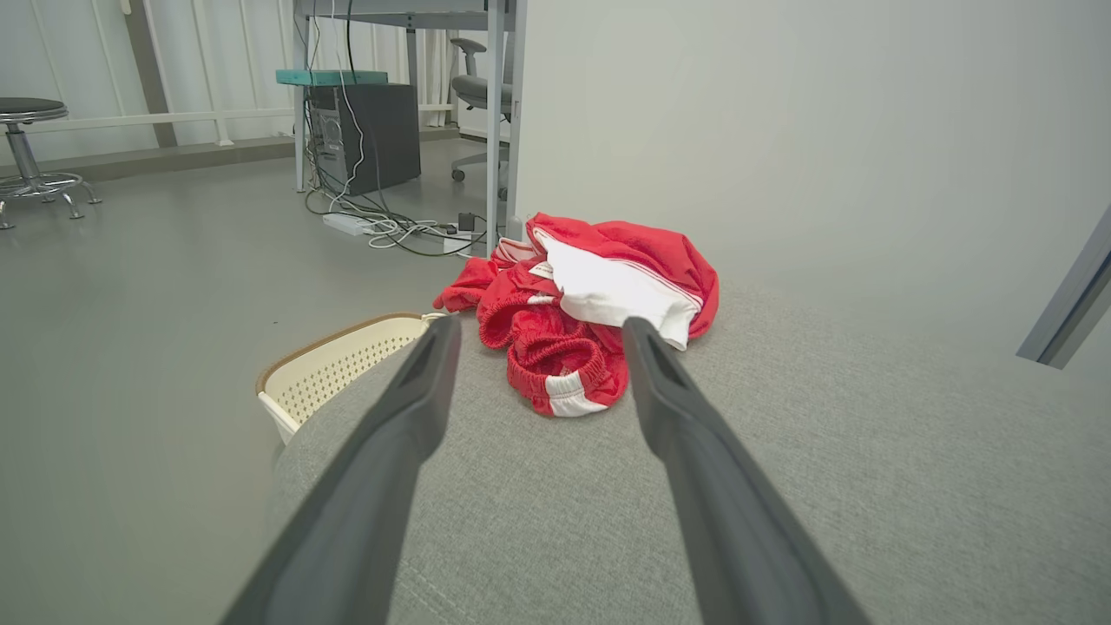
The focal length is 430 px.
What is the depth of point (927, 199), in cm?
63.0
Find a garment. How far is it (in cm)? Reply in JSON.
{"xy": [565, 283], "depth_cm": 30.5}
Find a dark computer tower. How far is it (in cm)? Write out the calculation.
Position in the image: (384, 102)
Endpoints: (361, 84), (366, 192)
Apparent size = √((366 − 361)² + (192 − 84)²) = 108 px
Physical size ≈ 47.3 cm
Distance = focal length × physical size ÷ apparent size = 430 × 47.3 ÷ 108 = 188.3 cm
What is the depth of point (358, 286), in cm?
137.0
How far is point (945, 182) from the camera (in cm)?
61.1
